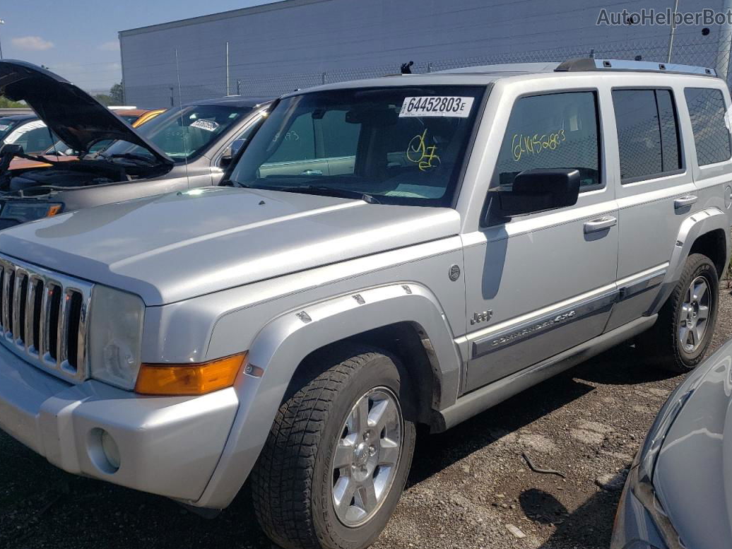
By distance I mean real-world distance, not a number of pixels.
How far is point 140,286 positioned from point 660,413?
1670 millimetres

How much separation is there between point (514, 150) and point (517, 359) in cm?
97

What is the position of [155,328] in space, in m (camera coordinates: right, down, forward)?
(-0.65, 0.17, 2.32)

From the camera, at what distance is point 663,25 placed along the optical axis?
14555 mm

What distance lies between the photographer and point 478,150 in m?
3.25

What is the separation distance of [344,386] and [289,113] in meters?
1.98

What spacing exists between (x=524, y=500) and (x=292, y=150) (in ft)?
6.84

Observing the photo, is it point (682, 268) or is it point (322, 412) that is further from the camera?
point (682, 268)

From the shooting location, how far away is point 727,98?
17.0 ft

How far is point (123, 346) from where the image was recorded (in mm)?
2402

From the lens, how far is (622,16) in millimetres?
15617

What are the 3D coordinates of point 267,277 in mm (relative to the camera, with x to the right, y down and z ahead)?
(-329, 10, 2512)

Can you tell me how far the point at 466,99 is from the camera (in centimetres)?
343

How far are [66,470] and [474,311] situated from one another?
1691mm

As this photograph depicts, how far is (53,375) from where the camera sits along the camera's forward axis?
2657mm

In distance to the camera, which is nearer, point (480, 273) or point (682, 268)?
point (480, 273)

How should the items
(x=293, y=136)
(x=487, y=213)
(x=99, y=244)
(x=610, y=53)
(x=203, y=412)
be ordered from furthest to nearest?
1. (x=610, y=53)
2. (x=293, y=136)
3. (x=487, y=213)
4. (x=99, y=244)
5. (x=203, y=412)

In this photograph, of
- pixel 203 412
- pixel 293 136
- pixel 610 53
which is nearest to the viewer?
pixel 203 412

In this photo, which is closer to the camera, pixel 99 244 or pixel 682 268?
pixel 99 244

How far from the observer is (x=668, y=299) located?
4.59 m

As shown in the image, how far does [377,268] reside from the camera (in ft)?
9.20

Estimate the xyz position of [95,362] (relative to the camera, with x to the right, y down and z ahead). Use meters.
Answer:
(-0.89, 0.29, 2.48)

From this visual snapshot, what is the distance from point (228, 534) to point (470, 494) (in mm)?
1092
